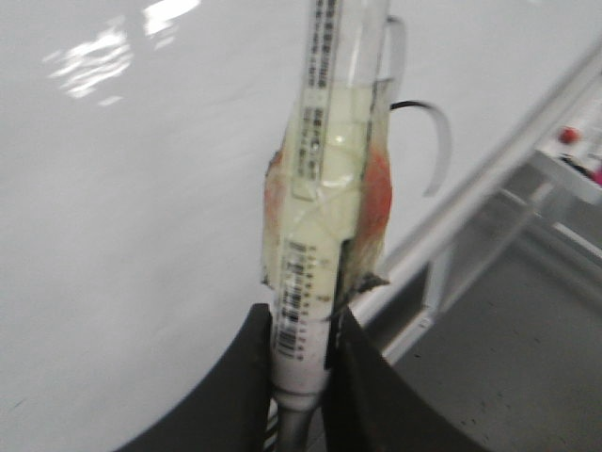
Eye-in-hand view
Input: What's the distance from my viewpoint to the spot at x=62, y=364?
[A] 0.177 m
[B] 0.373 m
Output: A
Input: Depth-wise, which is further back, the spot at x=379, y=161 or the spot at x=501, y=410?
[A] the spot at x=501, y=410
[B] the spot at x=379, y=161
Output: A
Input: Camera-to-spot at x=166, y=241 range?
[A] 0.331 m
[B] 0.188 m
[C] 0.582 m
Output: B
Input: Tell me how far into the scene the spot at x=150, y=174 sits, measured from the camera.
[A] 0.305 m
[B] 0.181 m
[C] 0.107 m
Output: B
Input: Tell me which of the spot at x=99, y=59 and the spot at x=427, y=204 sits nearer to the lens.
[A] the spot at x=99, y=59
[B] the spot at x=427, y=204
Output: A
